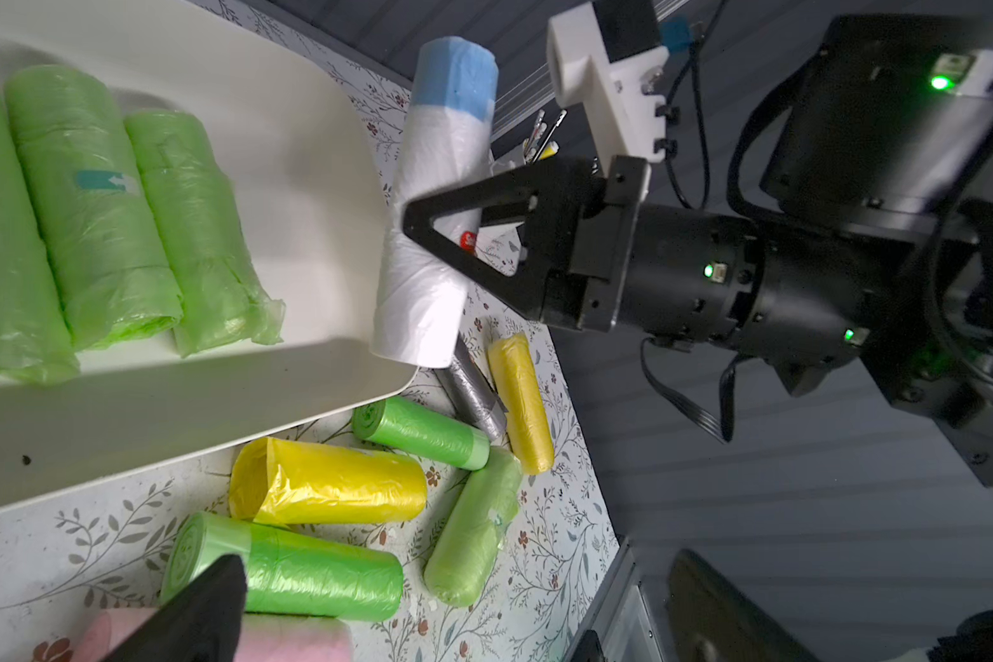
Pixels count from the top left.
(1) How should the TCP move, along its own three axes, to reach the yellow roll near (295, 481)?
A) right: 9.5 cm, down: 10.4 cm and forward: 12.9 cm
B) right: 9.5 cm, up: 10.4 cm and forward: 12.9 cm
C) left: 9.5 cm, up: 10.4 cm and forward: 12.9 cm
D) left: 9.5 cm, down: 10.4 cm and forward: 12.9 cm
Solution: D
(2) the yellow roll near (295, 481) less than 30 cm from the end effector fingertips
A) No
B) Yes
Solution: B
